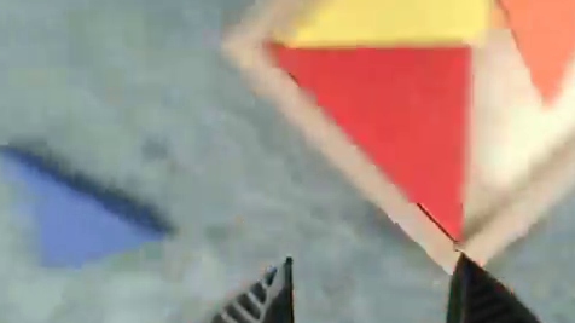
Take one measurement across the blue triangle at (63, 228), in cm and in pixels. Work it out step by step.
Physical size ≈ 3.6 cm
Opposite edges: (45, 265), (89, 178)
Size in the image = √((89 − 45)² + (265 − 178)²) = 97 px
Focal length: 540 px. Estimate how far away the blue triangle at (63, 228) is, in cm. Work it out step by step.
Depth = focal length × physical size / size in the image = 540 × 3.6 / 97 = 20.0 cm
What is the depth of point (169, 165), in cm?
20.2
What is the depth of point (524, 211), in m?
0.194
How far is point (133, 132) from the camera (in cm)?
20.0
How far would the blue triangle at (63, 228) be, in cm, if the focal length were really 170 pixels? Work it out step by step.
Depth = focal length × physical size / size in the image = 170 × 3.6 / 97 = 6.3 cm
